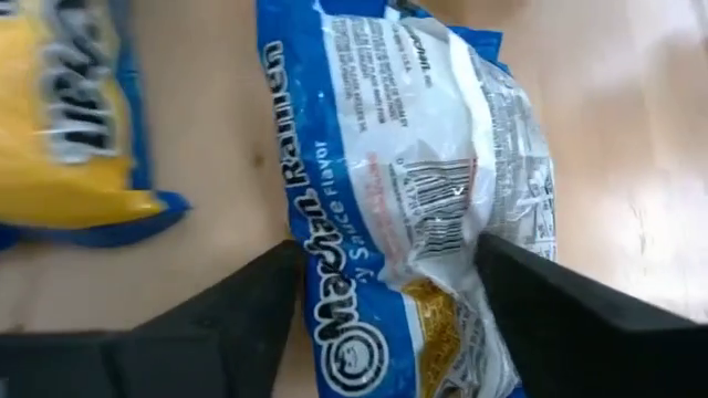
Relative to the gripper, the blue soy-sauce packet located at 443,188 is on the right.
